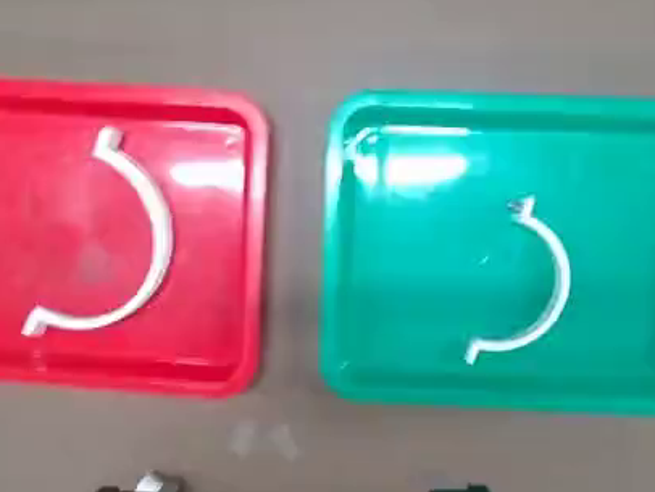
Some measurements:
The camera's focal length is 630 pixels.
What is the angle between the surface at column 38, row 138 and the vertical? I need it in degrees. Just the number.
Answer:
90
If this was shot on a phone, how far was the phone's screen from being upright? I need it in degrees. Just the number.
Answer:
86
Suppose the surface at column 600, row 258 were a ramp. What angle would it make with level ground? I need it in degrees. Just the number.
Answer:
0
